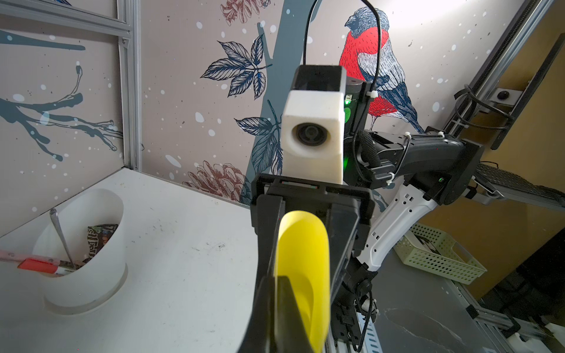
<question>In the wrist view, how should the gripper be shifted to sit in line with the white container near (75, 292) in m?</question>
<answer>0.328 m left; 0.218 m down</answer>
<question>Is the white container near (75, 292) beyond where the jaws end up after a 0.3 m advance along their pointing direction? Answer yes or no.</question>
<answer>no</answer>
